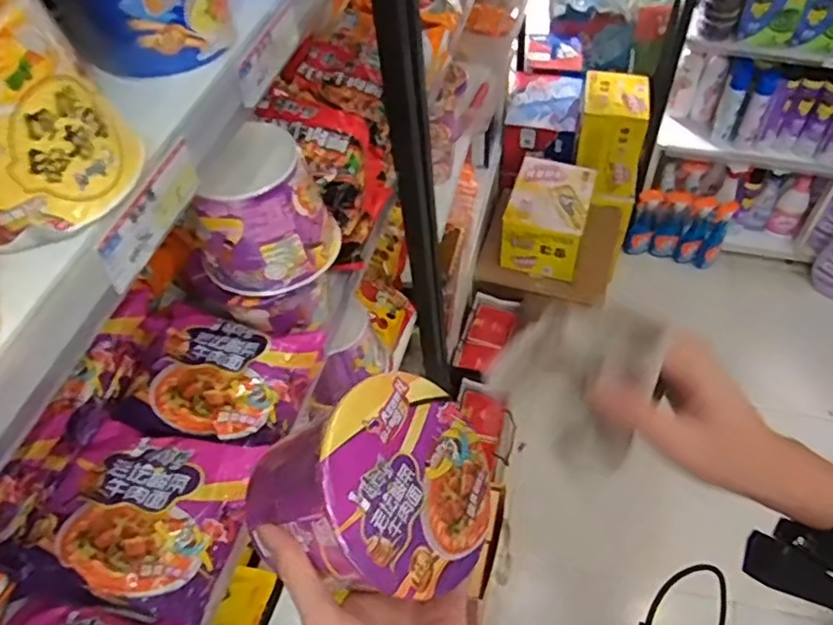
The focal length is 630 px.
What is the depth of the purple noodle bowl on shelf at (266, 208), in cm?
58.4
